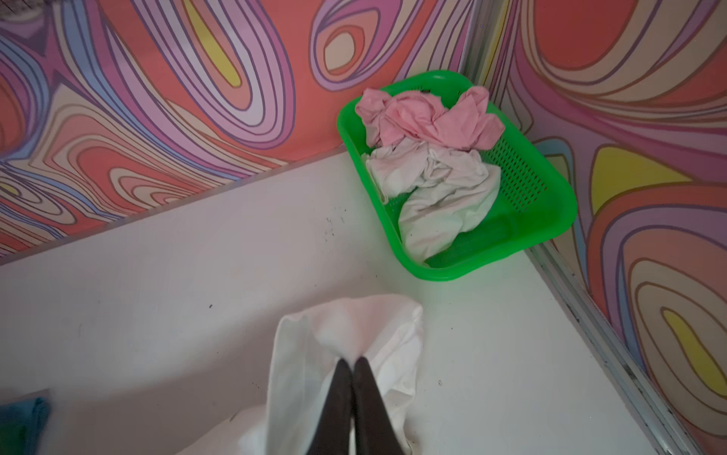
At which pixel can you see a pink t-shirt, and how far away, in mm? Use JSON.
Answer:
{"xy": [425, 118], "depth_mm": 473}

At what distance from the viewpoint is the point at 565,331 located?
14.25 inches

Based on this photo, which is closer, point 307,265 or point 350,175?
point 307,265

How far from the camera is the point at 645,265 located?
0.32 m

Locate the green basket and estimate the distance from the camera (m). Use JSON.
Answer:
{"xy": [551, 220], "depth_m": 0.358}

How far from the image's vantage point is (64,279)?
530 mm

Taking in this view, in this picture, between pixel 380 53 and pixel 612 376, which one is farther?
pixel 380 53

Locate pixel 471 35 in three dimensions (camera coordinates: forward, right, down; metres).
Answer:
(0.484, 0.230, -0.340)

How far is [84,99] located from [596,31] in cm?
73.8

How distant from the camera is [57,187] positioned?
0.51 meters

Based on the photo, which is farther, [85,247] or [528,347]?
[85,247]

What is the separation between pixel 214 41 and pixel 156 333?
0.47 meters

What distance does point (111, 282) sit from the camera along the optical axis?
1.672 ft

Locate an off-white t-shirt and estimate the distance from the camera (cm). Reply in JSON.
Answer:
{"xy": [440, 188], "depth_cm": 44.5}

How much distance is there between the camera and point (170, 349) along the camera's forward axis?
0.43m

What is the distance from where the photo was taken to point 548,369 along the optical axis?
1.132 ft

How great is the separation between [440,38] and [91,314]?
82.1 cm

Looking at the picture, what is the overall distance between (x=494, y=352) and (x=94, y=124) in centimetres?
74.2

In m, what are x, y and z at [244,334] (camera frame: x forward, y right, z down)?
(0.425, -0.176, 0.168)

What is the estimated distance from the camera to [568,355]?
349 millimetres
